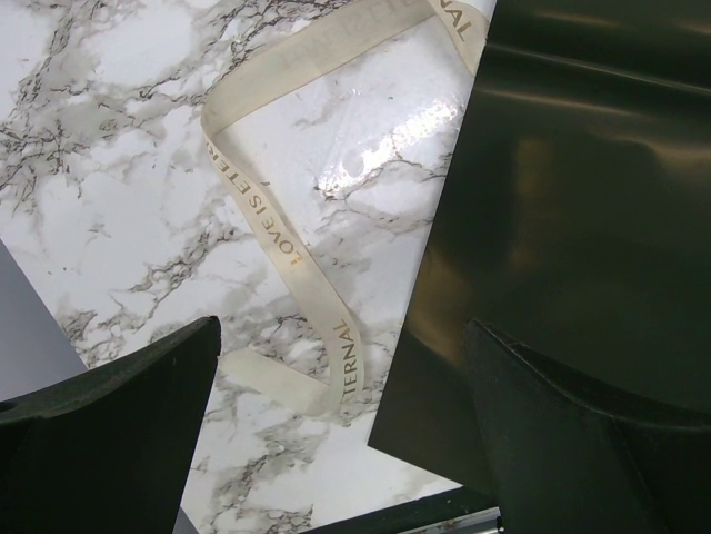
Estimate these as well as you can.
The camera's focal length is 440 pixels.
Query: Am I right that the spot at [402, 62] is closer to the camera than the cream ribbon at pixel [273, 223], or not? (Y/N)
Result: Y
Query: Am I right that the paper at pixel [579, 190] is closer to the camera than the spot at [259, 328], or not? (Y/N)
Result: Y
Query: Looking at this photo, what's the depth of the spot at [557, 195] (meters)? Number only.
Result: 0.229
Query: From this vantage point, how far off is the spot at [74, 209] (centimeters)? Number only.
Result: 31.0
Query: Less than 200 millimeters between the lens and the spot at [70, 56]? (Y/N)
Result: N
